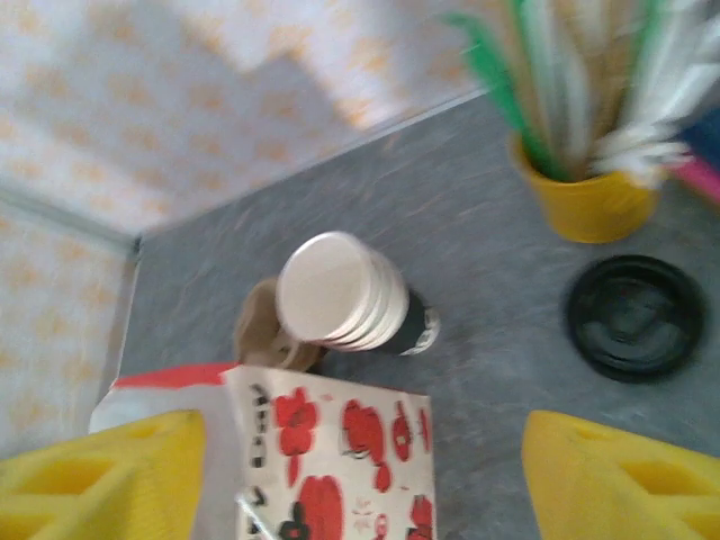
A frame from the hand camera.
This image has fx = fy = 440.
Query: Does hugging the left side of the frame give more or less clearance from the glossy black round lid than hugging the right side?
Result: more
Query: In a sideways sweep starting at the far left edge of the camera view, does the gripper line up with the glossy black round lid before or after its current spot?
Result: after
